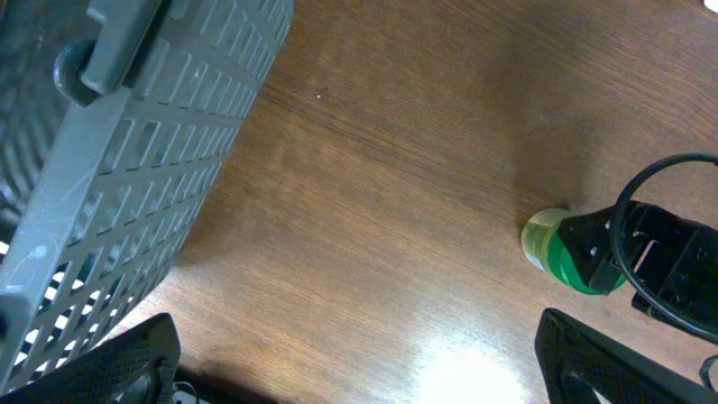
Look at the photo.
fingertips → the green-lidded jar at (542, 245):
296 millimetres
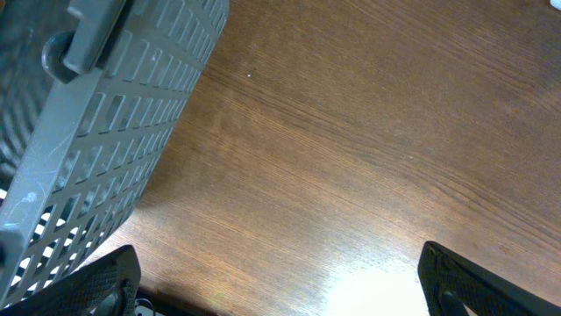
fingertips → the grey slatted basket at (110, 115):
154 millimetres
